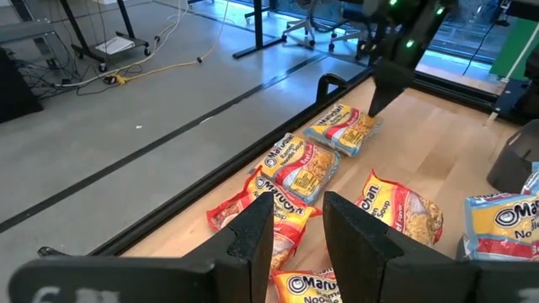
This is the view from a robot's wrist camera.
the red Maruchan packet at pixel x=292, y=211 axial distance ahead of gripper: 0.232 meters
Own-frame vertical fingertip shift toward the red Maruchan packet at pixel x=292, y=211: Down
